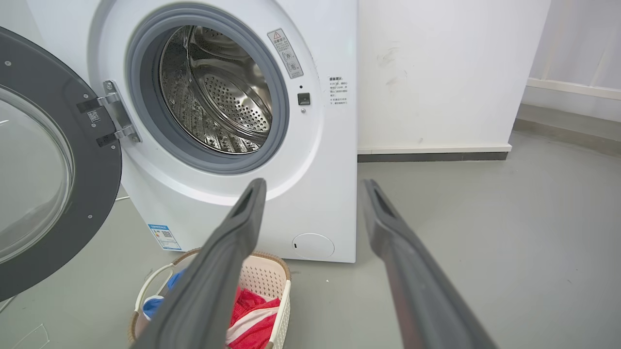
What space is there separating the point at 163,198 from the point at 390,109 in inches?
34.74

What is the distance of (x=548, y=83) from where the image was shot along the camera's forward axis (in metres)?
1.198

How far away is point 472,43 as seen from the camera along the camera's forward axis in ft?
2.735

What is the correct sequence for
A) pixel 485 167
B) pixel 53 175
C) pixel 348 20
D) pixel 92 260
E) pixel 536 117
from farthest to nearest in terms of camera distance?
1. pixel 536 117
2. pixel 485 167
3. pixel 92 260
4. pixel 53 175
5. pixel 348 20

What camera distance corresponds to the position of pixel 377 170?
1087 mm

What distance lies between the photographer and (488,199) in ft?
2.790

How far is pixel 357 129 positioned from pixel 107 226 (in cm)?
107.3

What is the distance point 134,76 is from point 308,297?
0.647 m

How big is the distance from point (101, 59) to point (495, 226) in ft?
3.701

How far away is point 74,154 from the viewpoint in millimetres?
447

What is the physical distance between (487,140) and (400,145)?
1.195 ft

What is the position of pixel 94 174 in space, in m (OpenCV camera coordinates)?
(-0.437, 0.005, 0.485)

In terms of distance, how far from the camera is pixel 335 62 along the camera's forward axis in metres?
0.386

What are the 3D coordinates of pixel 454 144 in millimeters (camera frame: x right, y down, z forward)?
(643, -123, 1034)

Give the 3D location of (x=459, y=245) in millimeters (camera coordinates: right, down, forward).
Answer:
(454, 220, 704)

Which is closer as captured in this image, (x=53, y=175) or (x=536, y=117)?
(x=53, y=175)

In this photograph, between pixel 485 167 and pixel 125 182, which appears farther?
pixel 485 167

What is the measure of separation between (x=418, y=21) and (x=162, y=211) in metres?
1.027

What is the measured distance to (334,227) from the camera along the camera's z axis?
59.2cm

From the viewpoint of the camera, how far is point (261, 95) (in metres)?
0.832

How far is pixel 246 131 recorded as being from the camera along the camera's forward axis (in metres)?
0.916

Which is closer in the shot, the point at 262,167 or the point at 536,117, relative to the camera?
the point at 262,167

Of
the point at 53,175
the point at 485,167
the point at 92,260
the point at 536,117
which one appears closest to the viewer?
the point at 53,175
